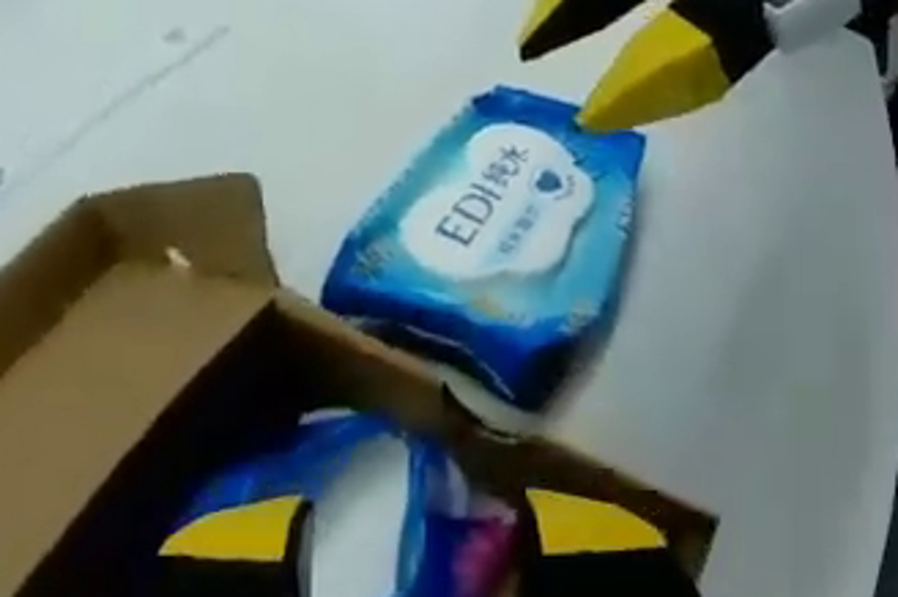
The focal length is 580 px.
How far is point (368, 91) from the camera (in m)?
0.40
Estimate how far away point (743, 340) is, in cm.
27.0
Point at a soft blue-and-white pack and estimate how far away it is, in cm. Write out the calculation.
Pixel: (488, 256)
Edges: (399, 179), (617, 288)
Apparent span = √((617 - 399)² + (288 - 179)²) = 244 px
Physical span ≈ 11.6 cm
Depth = focal length × physical span / apparent span = 580 × 11.6 / 244 = 27.6 cm
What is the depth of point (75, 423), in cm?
17.1
